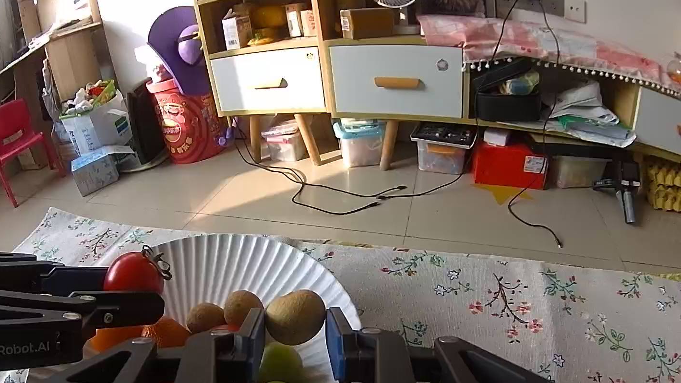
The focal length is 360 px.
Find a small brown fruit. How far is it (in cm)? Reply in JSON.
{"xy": [205, 315], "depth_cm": 20.4}
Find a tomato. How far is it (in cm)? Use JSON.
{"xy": [143, 270], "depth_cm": 18.3}
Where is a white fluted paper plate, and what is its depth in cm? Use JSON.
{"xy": [210, 266], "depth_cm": 24.9}
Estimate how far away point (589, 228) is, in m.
0.696
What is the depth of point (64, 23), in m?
1.192
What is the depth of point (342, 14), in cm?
80.4
